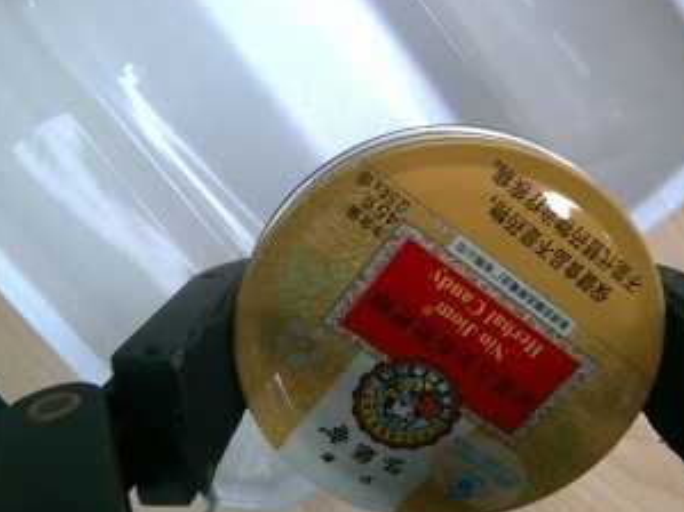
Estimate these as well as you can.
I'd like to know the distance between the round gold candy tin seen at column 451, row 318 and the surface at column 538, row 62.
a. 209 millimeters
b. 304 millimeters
a. 209 millimeters
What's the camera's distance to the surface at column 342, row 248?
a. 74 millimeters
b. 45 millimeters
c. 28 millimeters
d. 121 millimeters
a. 74 millimeters
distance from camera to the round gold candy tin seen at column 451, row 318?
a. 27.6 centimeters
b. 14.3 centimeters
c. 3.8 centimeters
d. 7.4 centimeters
d. 7.4 centimeters
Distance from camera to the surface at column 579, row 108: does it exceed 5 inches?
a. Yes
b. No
a. Yes
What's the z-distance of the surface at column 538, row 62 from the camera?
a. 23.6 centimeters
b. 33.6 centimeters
a. 23.6 centimeters
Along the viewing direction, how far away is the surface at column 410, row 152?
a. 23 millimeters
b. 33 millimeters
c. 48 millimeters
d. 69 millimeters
d. 69 millimeters
